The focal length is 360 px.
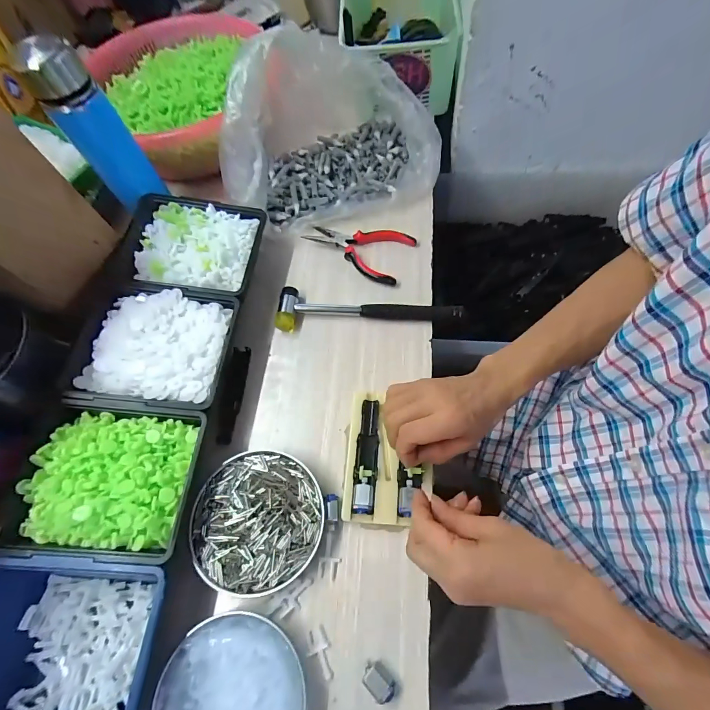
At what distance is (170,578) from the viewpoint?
331 millimetres

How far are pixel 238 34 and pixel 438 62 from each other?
368 mm

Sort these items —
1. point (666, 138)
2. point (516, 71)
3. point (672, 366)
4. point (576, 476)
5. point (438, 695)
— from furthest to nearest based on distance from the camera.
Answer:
point (666, 138) > point (516, 71) > point (438, 695) > point (576, 476) > point (672, 366)

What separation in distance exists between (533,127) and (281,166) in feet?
1.37

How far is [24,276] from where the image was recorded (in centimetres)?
41.4

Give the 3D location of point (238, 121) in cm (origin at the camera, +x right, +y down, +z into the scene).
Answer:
(-13.9, -28.1, 47.0)

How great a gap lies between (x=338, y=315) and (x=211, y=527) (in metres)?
0.28

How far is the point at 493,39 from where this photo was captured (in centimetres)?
51.2

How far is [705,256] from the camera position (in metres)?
0.22

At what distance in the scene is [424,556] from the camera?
0.908 ft

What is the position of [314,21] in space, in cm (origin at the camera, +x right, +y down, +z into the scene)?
(-8.3, -72.1, 84.7)

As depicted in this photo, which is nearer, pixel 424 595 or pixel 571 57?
pixel 424 595

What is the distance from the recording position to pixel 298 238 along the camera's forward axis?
21.98 inches

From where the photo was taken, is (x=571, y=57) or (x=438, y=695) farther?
(x=571, y=57)

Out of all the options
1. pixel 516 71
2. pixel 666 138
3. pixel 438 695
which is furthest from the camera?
pixel 666 138

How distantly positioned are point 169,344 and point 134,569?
22.4cm

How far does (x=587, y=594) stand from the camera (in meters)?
0.23

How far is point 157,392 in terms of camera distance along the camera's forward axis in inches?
15.58

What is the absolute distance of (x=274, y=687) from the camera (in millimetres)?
297

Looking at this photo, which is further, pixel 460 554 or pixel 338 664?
pixel 338 664

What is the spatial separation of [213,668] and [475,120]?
2.573ft

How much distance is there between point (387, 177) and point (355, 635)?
0.59 m

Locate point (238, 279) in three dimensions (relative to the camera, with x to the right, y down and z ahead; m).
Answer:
(-0.146, -0.093, 0.478)
